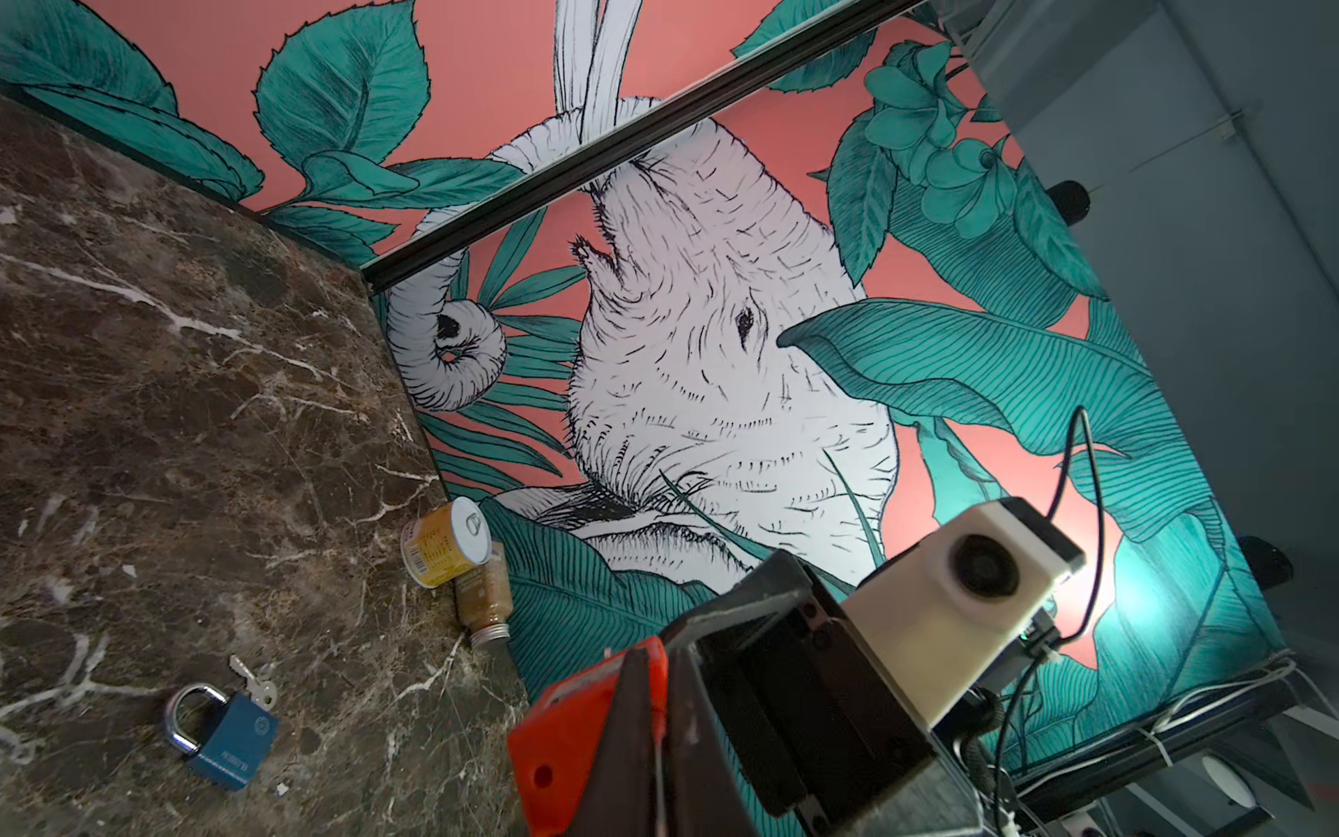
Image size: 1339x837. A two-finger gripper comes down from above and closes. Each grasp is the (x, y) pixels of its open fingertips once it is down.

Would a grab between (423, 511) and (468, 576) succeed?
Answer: Yes

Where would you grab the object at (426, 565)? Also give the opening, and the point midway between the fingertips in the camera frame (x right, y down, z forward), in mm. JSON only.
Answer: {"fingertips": [[432, 504], [464, 582]], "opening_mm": 90, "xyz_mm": [-234, 146, 530]}

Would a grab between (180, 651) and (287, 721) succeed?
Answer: No

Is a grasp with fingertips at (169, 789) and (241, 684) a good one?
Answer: Yes

